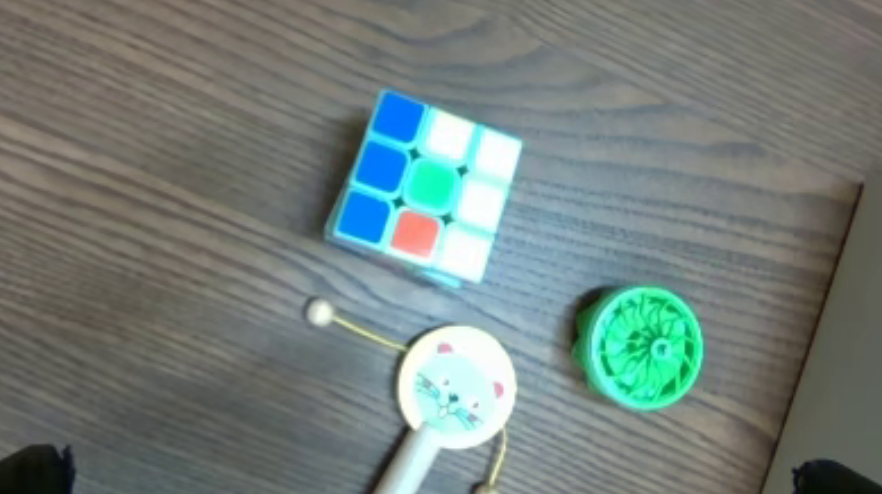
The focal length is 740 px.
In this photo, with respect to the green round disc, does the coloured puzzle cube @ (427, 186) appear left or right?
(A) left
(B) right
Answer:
(A)
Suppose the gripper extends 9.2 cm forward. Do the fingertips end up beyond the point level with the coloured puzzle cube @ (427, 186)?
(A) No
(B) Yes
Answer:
(A)
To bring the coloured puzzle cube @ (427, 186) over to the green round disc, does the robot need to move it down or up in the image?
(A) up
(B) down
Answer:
(B)
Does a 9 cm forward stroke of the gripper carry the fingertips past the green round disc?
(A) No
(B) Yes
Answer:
(A)
